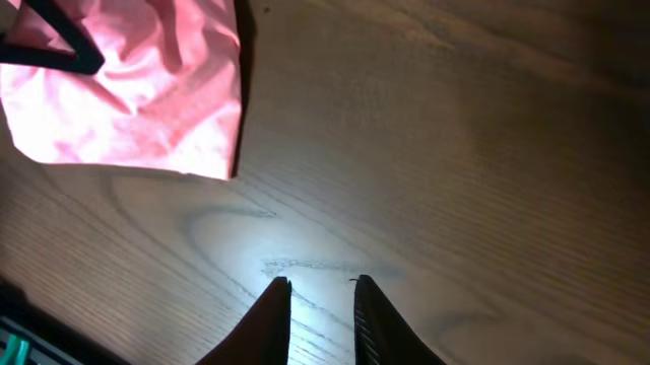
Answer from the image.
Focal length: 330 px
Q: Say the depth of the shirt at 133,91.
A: About 11.5 in.
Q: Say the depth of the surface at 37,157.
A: About 13.0 in.
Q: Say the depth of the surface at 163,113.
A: About 11.6 in.
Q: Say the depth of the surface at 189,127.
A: About 11.6 in.
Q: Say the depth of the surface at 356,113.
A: About 10.6 in.
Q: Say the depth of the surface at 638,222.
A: About 9.2 in.
